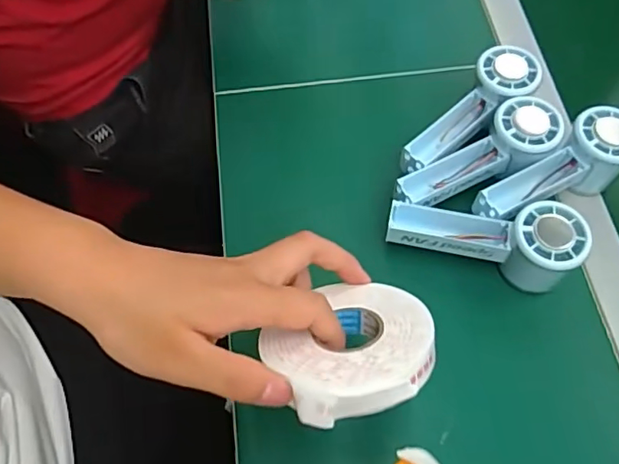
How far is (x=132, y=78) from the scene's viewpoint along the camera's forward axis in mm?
705

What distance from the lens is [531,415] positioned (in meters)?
0.436

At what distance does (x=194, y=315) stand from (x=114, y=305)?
0.139 feet

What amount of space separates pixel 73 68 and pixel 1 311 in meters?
0.324

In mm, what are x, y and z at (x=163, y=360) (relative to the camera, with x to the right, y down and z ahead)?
(-76, 67, 294)

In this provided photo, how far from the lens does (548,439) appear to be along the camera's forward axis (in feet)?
1.390

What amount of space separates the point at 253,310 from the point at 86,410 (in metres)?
0.314

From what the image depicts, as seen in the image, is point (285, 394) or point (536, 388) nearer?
point (285, 394)

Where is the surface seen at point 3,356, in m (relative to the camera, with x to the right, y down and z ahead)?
(-0.227, 0.092, 0.425)

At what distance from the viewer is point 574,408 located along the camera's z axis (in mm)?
424

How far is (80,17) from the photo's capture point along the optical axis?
2.055 ft

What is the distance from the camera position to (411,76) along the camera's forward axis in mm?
569

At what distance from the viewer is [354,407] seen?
0.287m

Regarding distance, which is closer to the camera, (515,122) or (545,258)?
(545,258)

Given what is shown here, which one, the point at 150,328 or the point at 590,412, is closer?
the point at 150,328

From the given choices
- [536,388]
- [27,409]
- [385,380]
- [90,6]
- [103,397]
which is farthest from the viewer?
[90,6]

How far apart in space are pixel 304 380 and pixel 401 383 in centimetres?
5.1

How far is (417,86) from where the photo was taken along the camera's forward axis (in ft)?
1.877

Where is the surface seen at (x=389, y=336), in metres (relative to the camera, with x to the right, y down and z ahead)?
(0.046, 0.060, 0.320)

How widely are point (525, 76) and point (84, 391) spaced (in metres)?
0.500

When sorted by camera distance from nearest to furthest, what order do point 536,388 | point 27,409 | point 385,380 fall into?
1. point 385,380
2. point 27,409
3. point 536,388

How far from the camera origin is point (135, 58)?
0.714m

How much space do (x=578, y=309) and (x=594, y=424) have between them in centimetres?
8.8
